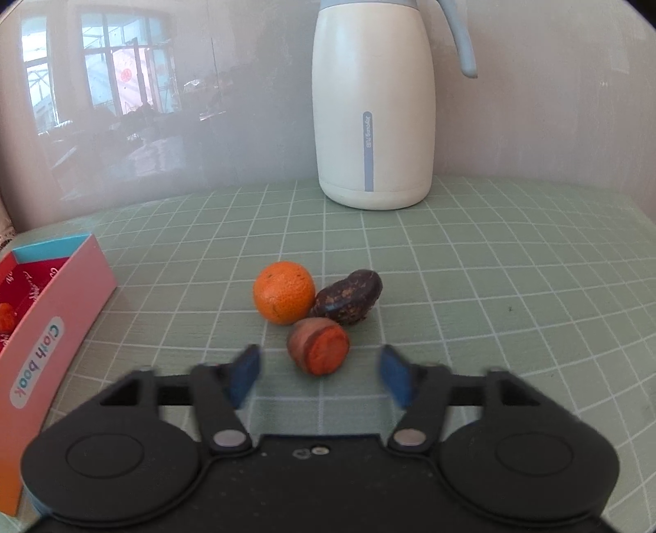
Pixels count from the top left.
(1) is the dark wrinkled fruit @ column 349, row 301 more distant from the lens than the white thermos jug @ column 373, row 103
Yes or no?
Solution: no
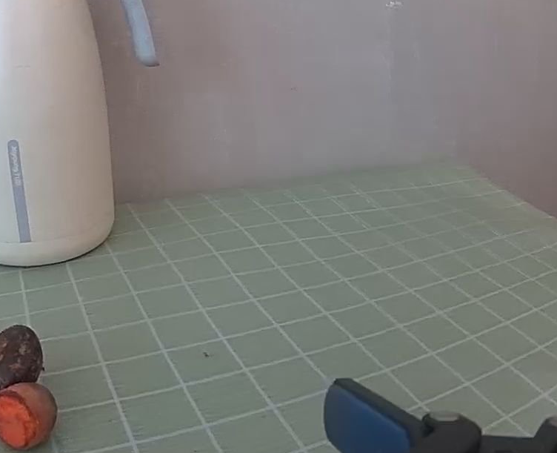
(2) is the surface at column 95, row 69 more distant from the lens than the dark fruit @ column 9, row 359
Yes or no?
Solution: yes
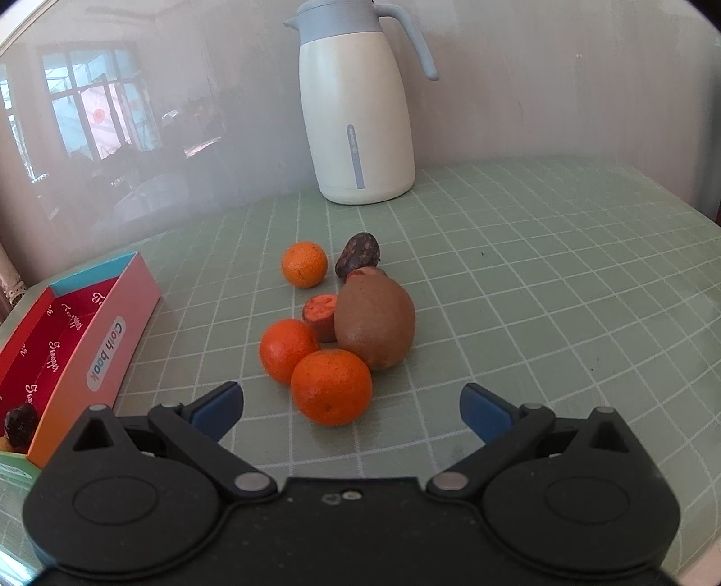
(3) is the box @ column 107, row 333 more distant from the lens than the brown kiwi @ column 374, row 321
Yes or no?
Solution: yes
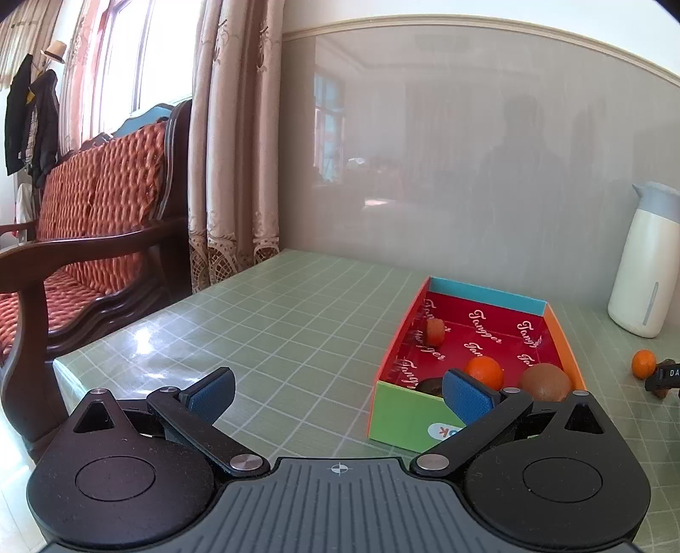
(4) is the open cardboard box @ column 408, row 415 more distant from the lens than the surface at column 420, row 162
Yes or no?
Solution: no
